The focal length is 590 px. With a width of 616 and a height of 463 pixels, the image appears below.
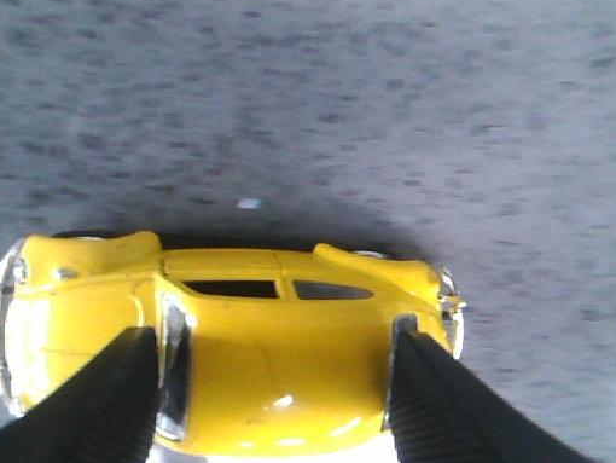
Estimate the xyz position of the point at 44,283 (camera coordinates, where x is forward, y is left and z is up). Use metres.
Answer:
(0.114, 0.052, -0.010)

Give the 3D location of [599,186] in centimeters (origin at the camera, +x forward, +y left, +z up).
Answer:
(15.9, -7.5, 1.2)

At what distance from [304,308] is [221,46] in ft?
0.20

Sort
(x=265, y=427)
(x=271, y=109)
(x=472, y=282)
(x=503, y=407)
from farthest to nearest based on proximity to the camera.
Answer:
(x=472, y=282) → (x=271, y=109) → (x=265, y=427) → (x=503, y=407)

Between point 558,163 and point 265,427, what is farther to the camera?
point 558,163

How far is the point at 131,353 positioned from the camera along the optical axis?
0.10 m

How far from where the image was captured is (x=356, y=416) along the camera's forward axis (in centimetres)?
11.4

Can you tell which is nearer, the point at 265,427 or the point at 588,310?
the point at 265,427

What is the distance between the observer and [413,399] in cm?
10.3

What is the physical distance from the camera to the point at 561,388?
0.17m

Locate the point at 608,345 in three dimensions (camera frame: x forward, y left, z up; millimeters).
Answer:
(169, -82, -31)

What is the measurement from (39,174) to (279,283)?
0.06m

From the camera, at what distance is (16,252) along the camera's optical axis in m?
0.12

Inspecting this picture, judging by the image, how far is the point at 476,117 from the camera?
0.15 meters

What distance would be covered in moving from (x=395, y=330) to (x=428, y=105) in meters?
0.06

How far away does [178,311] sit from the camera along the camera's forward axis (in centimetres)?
11.1

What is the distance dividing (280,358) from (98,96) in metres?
0.07

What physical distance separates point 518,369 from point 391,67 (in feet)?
0.29

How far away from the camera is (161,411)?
0.11 m

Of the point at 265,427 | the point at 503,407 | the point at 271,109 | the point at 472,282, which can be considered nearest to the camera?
the point at 503,407

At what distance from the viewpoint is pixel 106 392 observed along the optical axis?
0.281 ft

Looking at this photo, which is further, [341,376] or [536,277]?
[536,277]

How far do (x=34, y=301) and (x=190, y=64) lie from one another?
59 mm
